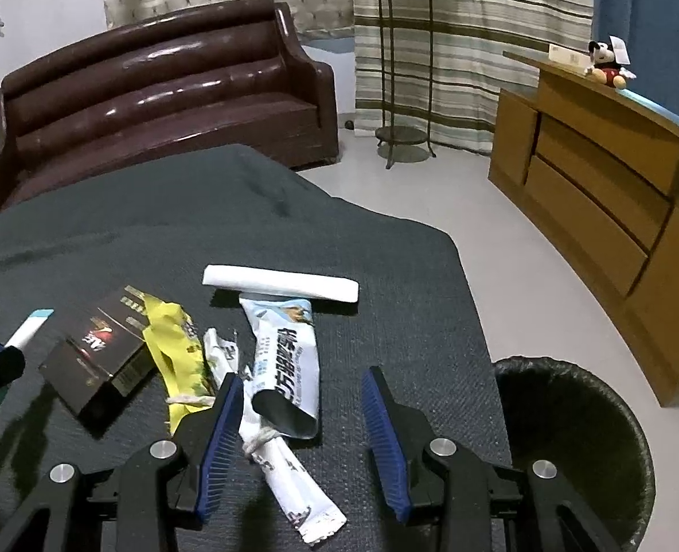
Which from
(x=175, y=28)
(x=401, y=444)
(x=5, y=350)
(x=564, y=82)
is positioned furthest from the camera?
(x=175, y=28)

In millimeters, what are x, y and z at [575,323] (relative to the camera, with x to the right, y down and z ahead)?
(758, 138, 932)

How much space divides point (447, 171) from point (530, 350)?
1090mm

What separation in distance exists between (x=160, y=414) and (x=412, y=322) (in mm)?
147

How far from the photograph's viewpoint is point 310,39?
180.3 cm

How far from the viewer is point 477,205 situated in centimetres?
144.4

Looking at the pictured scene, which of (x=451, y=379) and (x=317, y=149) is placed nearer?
(x=451, y=379)

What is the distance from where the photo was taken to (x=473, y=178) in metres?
1.631

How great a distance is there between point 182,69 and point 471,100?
62.93 inches

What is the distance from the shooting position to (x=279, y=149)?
5.207ft

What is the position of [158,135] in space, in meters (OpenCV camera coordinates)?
(-0.815, -0.665, 1.380)

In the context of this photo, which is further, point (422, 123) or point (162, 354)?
point (422, 123)

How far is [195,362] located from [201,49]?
2.038 metres

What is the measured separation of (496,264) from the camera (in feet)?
3.770

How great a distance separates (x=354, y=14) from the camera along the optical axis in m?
1.671

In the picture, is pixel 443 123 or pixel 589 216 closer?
pixel 589 216

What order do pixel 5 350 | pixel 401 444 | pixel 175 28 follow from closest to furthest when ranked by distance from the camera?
1. pixel 401 444
2. pixel 5 350
3. pixel 175 28

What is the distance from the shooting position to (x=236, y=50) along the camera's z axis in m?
1.645

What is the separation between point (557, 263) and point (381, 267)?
121.3cm

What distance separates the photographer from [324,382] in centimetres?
17.0

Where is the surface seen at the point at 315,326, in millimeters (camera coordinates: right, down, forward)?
(-14, 28, 197)

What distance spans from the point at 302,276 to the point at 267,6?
210.8 cm

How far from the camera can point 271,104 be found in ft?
5.217
